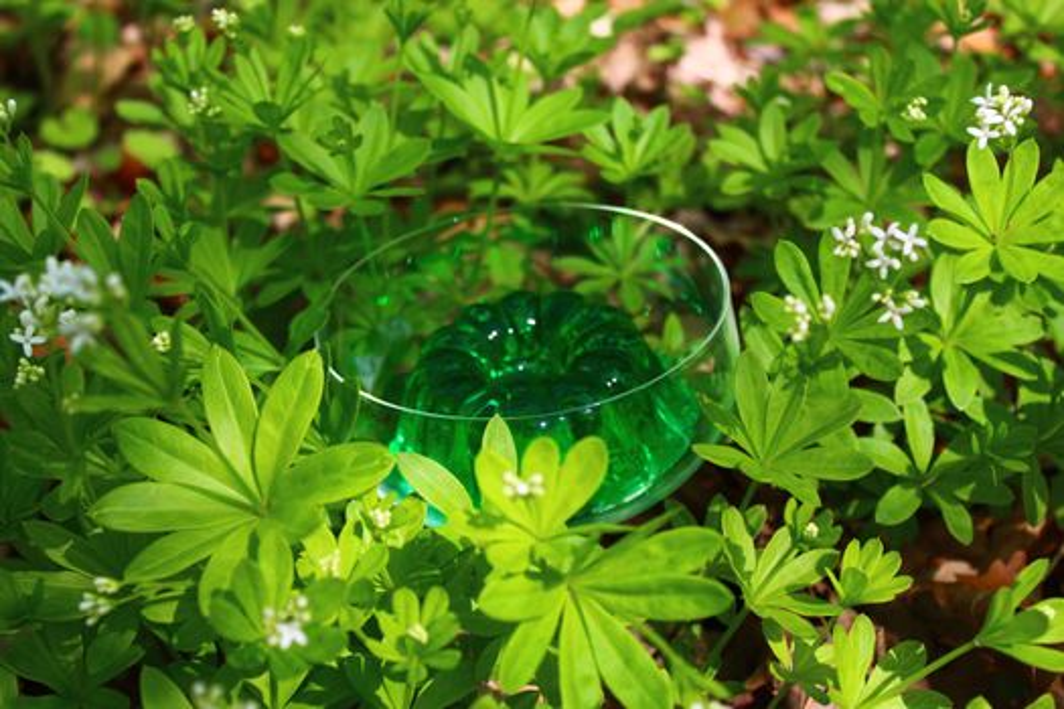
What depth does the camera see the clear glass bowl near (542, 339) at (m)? ~0.645 metres
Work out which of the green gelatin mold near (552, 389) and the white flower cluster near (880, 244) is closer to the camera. The white flower cluster
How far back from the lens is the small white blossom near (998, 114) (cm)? ~57.3 centimetres
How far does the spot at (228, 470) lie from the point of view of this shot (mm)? ~522 millimetres
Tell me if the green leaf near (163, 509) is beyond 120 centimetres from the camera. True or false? False
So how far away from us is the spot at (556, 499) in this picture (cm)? ~49.4 centimetres
